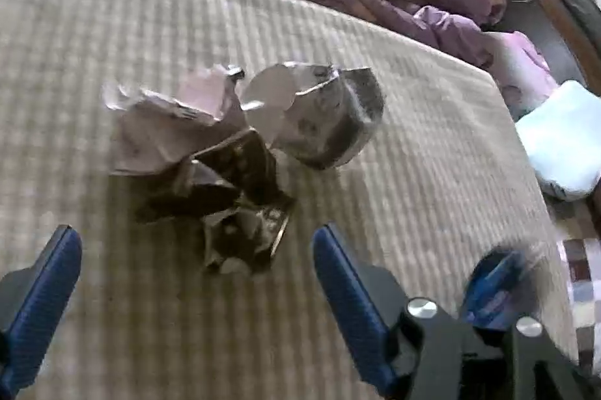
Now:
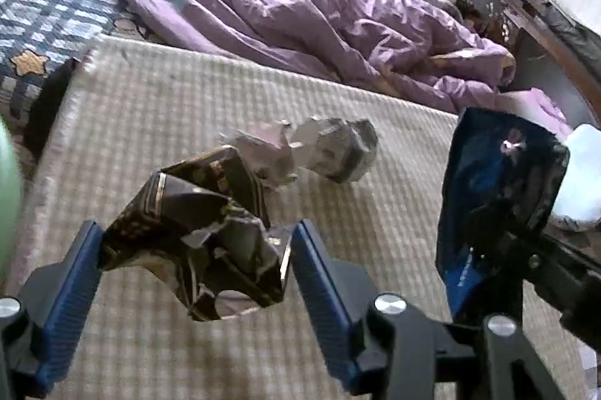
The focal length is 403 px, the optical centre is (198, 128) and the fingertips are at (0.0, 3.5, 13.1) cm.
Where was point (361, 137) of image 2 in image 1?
[360, 98]
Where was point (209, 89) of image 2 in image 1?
[120, 6]
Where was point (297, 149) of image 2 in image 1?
[254, 112]
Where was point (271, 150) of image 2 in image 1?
[203, 124]
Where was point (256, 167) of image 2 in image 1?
[173, 149]
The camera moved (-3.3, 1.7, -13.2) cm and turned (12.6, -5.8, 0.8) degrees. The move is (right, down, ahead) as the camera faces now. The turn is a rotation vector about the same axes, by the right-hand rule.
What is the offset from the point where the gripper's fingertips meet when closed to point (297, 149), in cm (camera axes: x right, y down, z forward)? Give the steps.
Match in image 1: (254, 112)
Lens distortion: small
Without the rotation = (254, 112) rotated by (-12.6, 5.8, -0.8) degrees = (298, 201)
Parallax in y = 201 - 149 = 52 px
Pixels from centre = 201 - 128 = 73 px
Depth = (focal length * move down - pixels from centre * move ahead) / parallax = (403 * 1.7 - 73 * (-13.2)) / 52 = (685.1 - (-963.6)) / 52 = 1648.7 / 52 = 31.7 cm
Right of the camera ~ 8.0 cm
Down from the camera ~ 1.7 cm
From the fingertips = (right, down, depth) - fingertips = (8.0, 1.7, 31.7) - (0.0, 3.5, 13.1) = (8.0, -1.8, 18.6) cm
Would closing now pinch that exact spot? no
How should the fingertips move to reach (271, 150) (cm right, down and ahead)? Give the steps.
Match in image 1: (203, 124)
Lens distortion: small
Without the rotation = (203, 124) rotated by (-12.6, 5.8, -0.8) degrees = (245, 214)
Parallax in y = 214 - 150 = 64 px
Pixels from centre = 214 - 128 = 86 px
Depth = (focal length * move down - pixels from centre * move ahead) / parallax = (403 * 1.7 - 86 * (-13.2)) / 64 = (685.1 - (-1135.2)) / 64 = 1820.3 / 64 = 28.4 cm
Right of the camera = (x - centre x) * depth / focal length = (271 - 198) * 28.4 / 403 = 5.1 cm
Down from the camera = (y - centre y) * depth / focal length = (150 - 128) * 28.4 / 403 = 1.6 cm
From the fingertips = (right, down, depth) - fingertips = (5.1, 1.6, 28.4) - (0.0, 3.5, 13.1) = (5.1, -1.9, 15.3) cm
Would closing now pinch that exact spot? no
